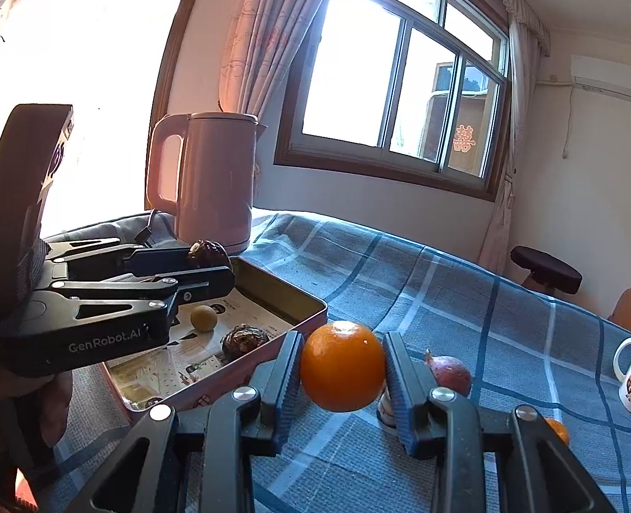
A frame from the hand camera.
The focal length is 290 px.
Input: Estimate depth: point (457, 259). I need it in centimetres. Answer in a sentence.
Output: Point (457, 259) sits about 40.9 centimeters away.
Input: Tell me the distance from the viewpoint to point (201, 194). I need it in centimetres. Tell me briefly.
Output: Around 42.4 centimeters.
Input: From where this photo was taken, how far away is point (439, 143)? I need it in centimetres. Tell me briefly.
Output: Roughly 168.4 centimeters.
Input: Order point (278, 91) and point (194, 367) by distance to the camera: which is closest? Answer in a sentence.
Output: Point (194, 367) is the nearer one.
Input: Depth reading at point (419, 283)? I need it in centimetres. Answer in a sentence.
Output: It's 39.7 centimeters away.
